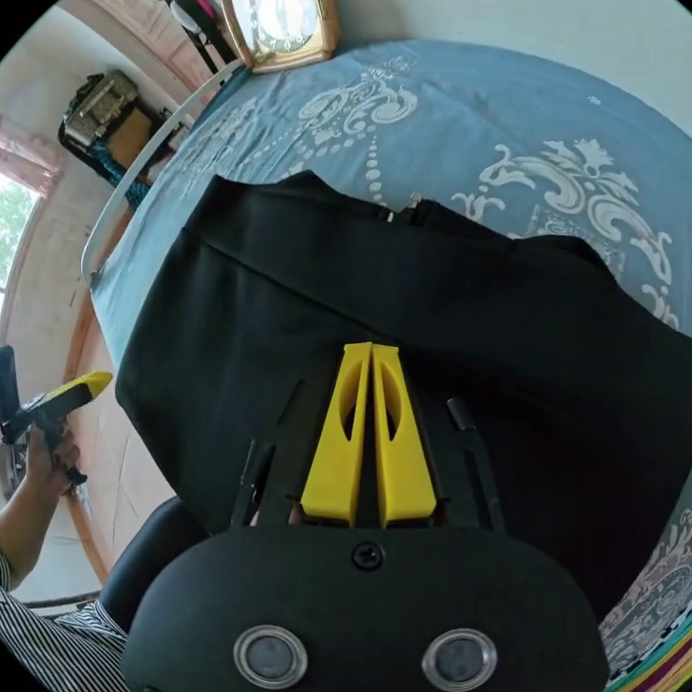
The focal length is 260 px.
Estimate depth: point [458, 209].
26.6 centimetres.
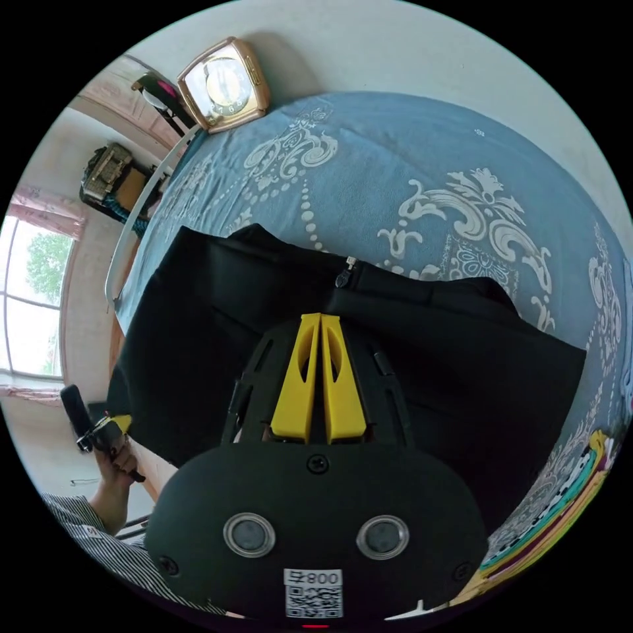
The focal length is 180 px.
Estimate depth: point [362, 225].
24.5 centimetres.
